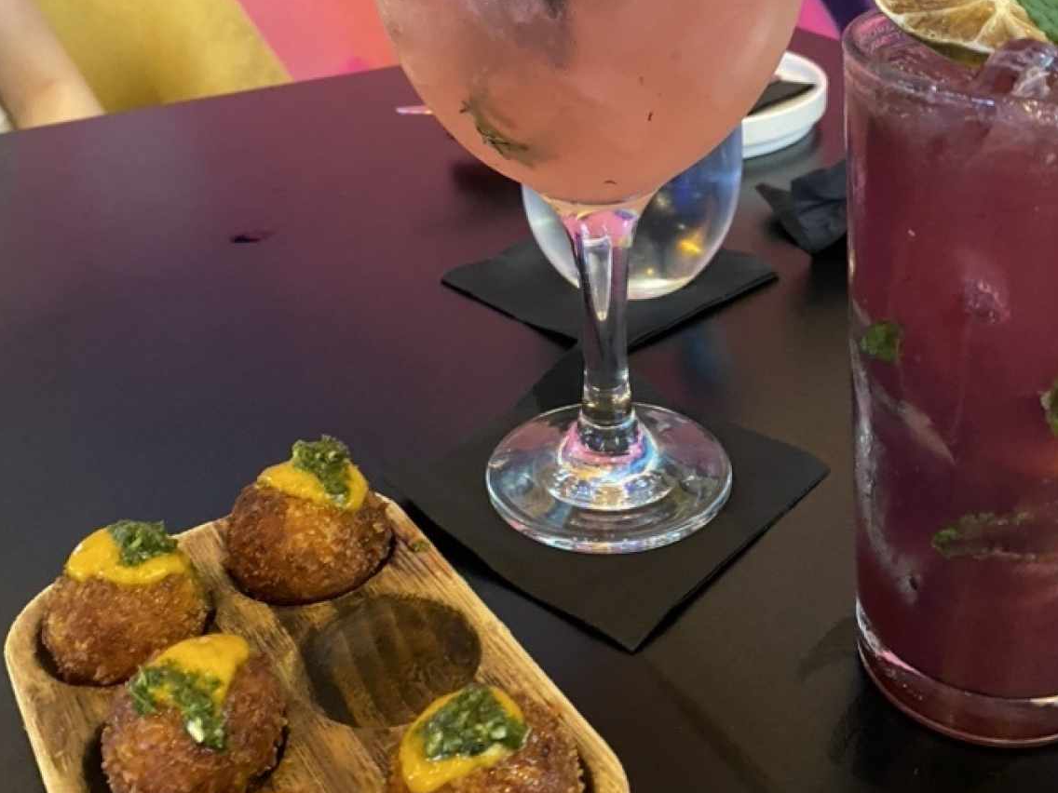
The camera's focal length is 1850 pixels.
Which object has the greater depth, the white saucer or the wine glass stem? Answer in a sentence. For the white saucer versus the wine glass stem, the deeper object is the white saucer.
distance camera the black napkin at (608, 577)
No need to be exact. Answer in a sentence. The z-distance from the camera to the black napkin at (608, 577) is 52 cm.
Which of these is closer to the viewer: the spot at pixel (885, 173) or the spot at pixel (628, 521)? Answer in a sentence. Measured from the camera, the closer of the spot at pixel (885, 173) and the spot at pixel (628, 521) is the spot at pixel (885, 173).
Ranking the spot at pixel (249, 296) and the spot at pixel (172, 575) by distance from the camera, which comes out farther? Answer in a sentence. Seen from the camera, of the spot at pixel (249, 296) and the spot at pixel (172, 575) the further one is the spot at pixel (249, 296).
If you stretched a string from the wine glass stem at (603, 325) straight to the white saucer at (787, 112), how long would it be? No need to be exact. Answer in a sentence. The wine glass stem at (603, 325) and the white saucer at (787, 112) are 24 cm apart.
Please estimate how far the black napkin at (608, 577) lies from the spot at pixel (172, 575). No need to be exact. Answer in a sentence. distance from the black napkin at (608, 577) to the spot at pixel (172, 575) is roughly 12 cm
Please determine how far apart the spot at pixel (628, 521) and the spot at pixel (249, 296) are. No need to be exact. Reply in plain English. Straight-line distance, the spot at pixel (628, 521) to the spot at pixel (249, 296): 21 cm.
